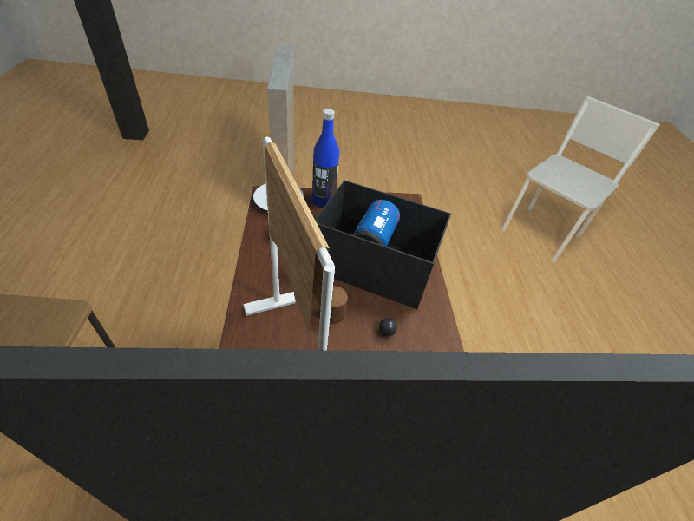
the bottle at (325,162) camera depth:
113 cm
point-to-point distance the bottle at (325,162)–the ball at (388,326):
51 cm
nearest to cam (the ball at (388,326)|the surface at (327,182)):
the ball at (388,326)
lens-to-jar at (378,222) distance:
96 cm
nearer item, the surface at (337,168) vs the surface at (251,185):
the surface at (337,168)
